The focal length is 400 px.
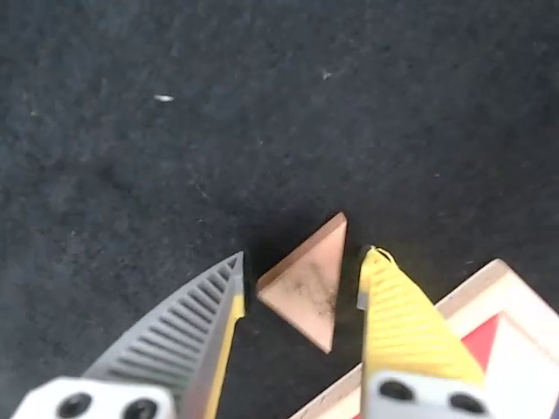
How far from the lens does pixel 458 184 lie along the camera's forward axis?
11.6 centimetres

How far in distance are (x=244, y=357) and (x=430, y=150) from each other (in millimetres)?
91

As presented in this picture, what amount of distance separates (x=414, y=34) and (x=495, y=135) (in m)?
0.037

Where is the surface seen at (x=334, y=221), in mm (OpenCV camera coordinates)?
(19, 5, 118)

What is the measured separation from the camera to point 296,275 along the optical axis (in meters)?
0.118

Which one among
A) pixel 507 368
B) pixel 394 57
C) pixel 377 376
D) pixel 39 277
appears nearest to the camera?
pixel 377 376

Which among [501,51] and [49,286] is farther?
[49,286]

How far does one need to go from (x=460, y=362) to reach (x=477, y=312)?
55mm

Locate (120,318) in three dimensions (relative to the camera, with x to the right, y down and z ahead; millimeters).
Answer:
(-49, 37, 130)

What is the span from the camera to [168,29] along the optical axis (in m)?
0.098

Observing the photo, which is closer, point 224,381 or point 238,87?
point 238,87

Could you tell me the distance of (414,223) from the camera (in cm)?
12.1

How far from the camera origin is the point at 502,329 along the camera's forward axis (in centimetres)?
13.6

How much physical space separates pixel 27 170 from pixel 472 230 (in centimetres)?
13.1

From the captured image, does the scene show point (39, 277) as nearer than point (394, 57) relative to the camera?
No

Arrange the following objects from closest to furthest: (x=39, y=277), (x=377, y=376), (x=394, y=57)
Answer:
1. (x=377, y=376)
2. (x=394, y=57)
3. (x=39, y=277)

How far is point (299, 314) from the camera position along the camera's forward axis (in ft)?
0.404

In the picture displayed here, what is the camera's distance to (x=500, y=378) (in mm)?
146

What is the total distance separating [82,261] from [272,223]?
0.059 meters

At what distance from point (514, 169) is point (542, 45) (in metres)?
0.034

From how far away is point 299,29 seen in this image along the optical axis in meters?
0.099

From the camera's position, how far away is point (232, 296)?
106 mm

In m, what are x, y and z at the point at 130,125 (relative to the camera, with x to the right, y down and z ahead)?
(-0.037, -0.021, 0.106)
